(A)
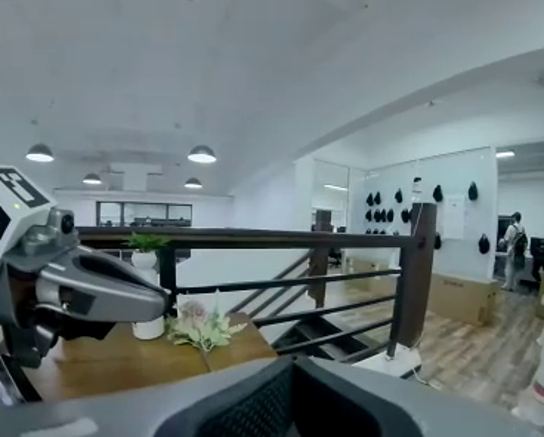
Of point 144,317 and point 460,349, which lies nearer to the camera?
Point 144,317
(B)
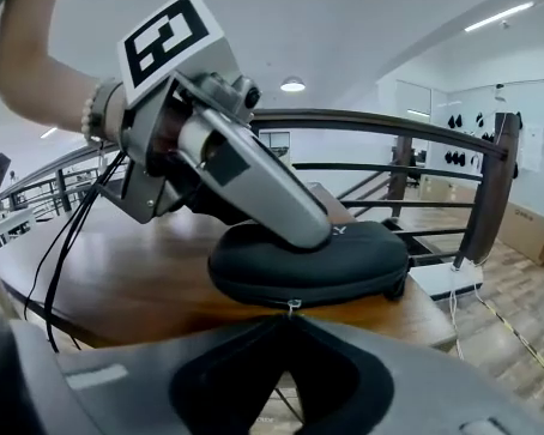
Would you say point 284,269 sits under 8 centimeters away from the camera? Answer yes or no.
No
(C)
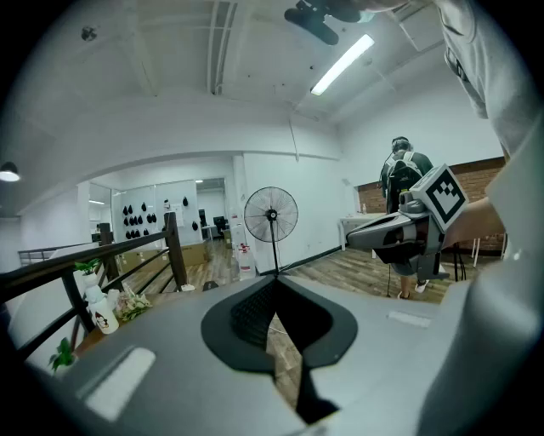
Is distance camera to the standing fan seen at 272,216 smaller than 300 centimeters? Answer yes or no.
Yes
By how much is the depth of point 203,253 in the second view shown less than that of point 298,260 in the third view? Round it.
212 centimeters
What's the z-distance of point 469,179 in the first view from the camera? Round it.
250 centimeters
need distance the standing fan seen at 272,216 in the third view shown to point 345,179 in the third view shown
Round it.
228 centimeters
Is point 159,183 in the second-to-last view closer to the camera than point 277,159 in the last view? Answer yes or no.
Yes
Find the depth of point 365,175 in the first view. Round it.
446 centimeters
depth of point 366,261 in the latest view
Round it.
192 centimeters
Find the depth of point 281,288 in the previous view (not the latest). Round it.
11 centimeters
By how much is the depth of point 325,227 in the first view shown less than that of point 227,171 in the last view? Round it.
104 centimeters
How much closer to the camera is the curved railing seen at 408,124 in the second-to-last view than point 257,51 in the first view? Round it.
221 centimeters
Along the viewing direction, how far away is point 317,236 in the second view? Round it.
10 centimeters
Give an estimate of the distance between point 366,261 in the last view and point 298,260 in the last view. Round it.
127 centimeters
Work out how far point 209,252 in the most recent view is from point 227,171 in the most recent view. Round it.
274 centimeters
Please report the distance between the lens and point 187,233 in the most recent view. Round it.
327 centimeters
